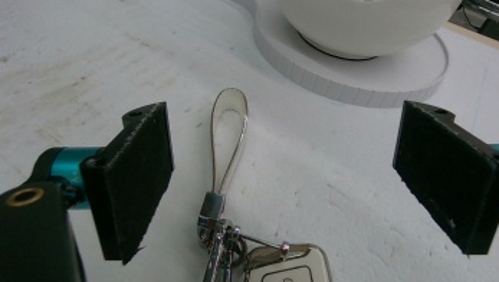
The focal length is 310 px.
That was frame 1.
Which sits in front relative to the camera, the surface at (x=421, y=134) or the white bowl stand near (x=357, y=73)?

the surface at (x=421, y=134)

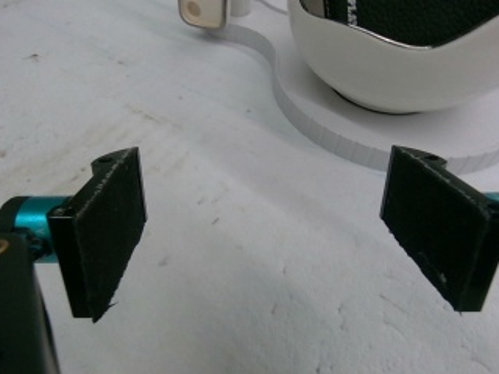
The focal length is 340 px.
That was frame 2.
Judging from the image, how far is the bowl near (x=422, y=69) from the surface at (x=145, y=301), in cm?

approx. 15.8 cm

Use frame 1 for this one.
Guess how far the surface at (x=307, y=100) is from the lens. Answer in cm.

approx. 21.5 cm

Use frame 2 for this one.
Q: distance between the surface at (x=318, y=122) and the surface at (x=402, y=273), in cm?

approx. 9.3 cm

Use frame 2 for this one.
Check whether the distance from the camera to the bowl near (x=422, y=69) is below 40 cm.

yes

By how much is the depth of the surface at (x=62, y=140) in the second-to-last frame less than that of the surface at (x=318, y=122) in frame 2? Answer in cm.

3.2 cm

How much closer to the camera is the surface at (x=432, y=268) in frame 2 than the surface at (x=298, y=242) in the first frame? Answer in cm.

5.3 cm

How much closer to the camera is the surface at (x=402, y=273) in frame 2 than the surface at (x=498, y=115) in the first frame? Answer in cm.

8.0 cm

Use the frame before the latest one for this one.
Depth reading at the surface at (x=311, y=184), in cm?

approx. 16.9 cm

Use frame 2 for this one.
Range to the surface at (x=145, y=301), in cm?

approx. 14.2 cm

